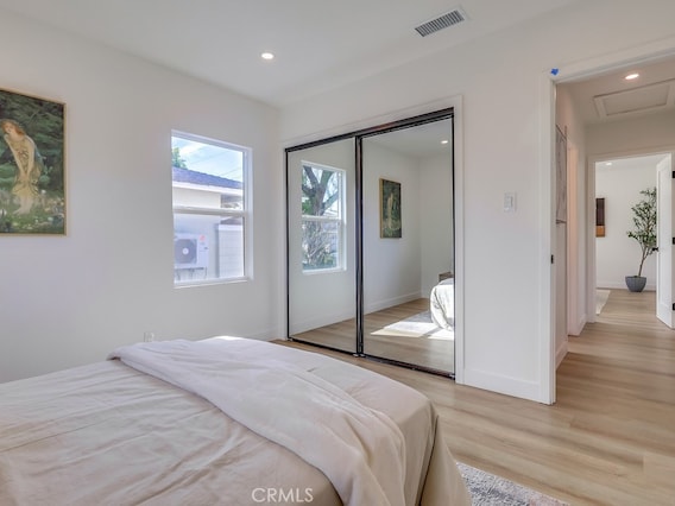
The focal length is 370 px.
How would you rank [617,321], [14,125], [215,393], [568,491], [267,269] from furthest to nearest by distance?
[617,321] → [267,269] → [14,125] → [568,491] → [215,393]

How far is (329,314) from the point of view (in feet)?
14.2

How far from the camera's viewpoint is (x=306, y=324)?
434cm

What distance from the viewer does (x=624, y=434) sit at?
2194mm

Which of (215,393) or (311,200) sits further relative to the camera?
(311,200)

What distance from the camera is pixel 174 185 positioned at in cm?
340

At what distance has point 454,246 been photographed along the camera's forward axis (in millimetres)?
3037

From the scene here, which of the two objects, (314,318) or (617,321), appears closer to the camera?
(314,318)

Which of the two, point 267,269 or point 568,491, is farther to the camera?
point 267,269

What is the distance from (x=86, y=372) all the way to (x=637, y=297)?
27.9 feet

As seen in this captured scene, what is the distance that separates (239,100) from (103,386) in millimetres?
3263

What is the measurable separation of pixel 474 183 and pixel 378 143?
1.15 meters

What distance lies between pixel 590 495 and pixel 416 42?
3015 millimetres

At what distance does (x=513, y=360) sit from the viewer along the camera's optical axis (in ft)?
9.01

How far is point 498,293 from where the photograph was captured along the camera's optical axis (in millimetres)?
2808

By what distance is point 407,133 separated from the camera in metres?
3.43

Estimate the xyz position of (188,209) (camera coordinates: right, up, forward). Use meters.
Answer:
(-1.41, 0.41, 3.48)

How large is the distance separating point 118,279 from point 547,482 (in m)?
3.11

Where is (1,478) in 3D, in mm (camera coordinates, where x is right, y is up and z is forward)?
(-787, -528, 846)

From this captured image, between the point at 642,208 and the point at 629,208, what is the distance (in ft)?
1.02

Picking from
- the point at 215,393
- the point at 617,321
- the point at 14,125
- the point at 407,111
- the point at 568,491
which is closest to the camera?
the point at 215,393

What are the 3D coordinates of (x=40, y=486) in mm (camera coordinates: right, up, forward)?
(-667, -525, 815)

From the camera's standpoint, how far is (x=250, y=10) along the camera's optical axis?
247cm
